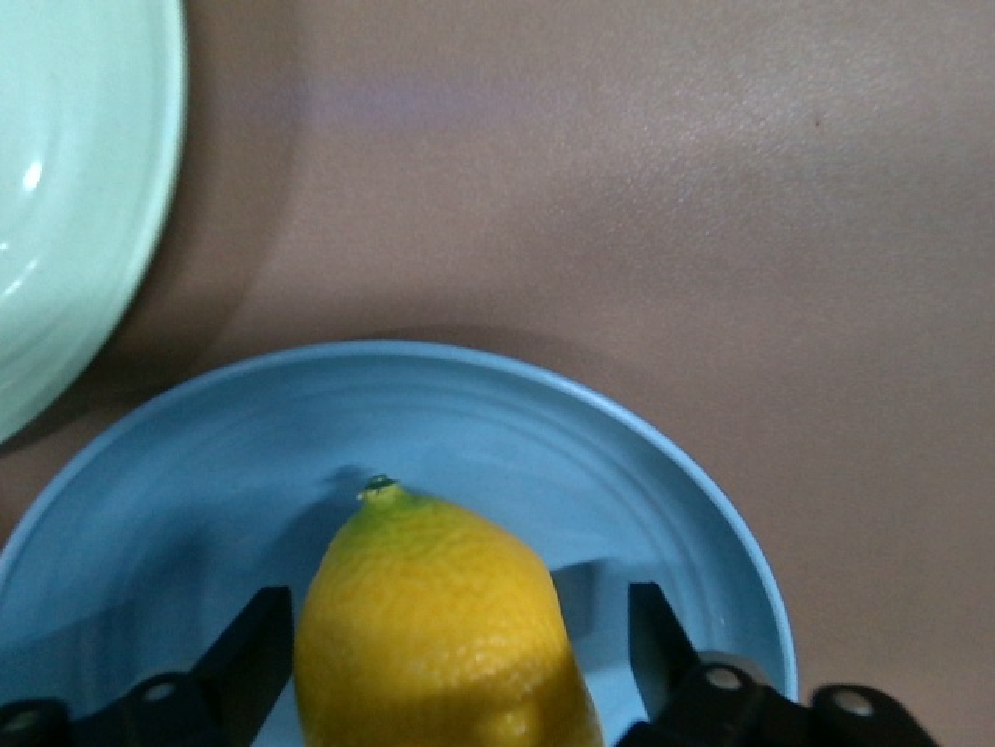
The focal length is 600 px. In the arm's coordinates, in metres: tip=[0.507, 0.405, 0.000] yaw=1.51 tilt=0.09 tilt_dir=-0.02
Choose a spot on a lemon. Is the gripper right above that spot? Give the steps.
Lemon: at (432, 645)
Going straight down, the gripper lands at: (462, 592)
Offset right in the picture ≈ -0.002 m
Offset up in the picture ≈ 0.025 m (measured parallel to the ground, though from here the point appears below the landing spot)
Picture right, in the arm's axes = (cos(yaw), sin(yaw)) = (cos(1.51), sin(1.51)) = (0.061, 0.998)
Picture up, in the arm's axes = (-sin(yaw), cos(yaw)) = (-0.998, 0.061)
Move = offset right × picture right + offset up × picture up = -0.002 × (0.061, 0.998) + 0.025 × (-0.998, 0.061) = (-0.025, 0.000) m
Target = tip + move = (0.507, 0.405) + (-0.025, 0.000) = (0.482, 0.405) m
Distance to move = √((-0.025)² + 0.000²) = 0.025 m
Lined up (within 0.02 m)? 0.025 ≥ 0.02, so no
